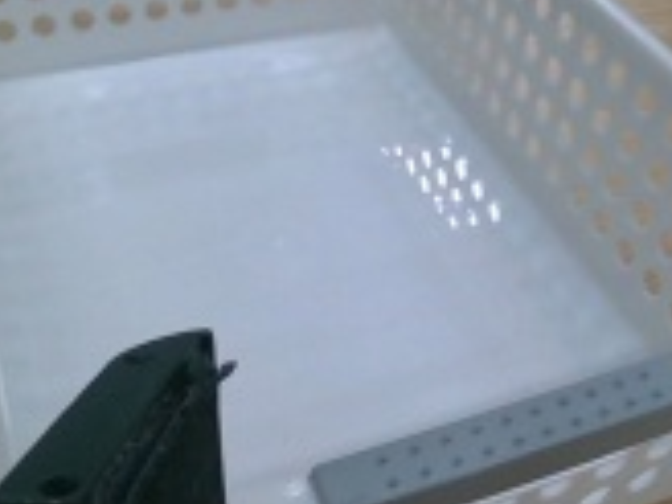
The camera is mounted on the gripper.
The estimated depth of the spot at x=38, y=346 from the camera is 27.4 cm.
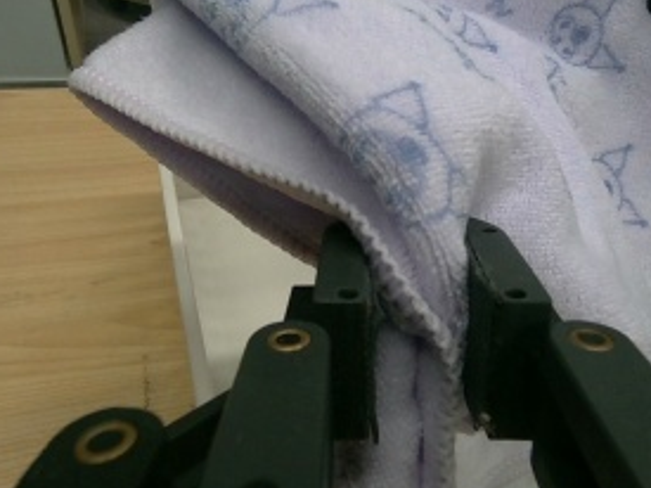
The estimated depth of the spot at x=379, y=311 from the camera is 9.3 cm.
